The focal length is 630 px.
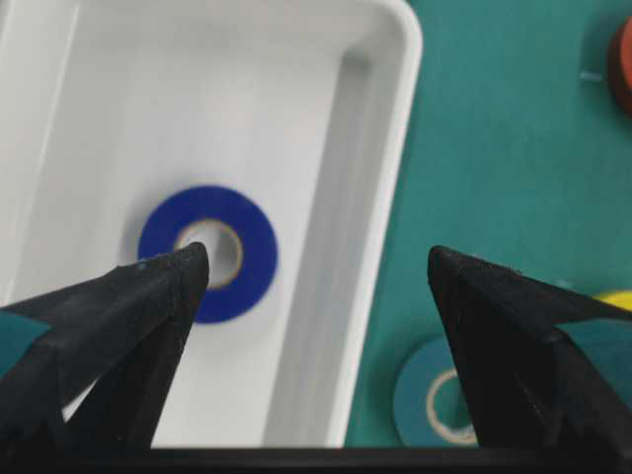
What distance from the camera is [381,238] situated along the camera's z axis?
1.032ft

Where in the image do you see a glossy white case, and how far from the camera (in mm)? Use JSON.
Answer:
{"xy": [385, 198], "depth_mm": 315}

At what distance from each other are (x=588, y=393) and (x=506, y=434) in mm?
39

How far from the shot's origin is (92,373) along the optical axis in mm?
103

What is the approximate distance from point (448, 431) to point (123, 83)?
261 millimetres

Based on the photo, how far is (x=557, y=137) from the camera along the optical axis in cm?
34.6

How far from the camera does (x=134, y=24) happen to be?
1.181ft

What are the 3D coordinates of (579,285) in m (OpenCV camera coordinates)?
(0.148, 0.029, 0.340)

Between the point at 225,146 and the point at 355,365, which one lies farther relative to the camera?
the point at 225,146

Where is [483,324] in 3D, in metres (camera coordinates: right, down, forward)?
(0.035, 0.018, 0.124)

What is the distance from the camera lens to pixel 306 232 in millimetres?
351

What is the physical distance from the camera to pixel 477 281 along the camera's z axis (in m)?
0.13

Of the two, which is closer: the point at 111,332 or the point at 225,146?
the point at 111,332

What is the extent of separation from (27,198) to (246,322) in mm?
141

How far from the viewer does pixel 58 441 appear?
9.3 centimetres

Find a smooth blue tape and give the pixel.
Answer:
[208,252]

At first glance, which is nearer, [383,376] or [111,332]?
[111,332]

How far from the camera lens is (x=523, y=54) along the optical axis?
1.146 ft

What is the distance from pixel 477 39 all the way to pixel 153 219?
0.20 meters
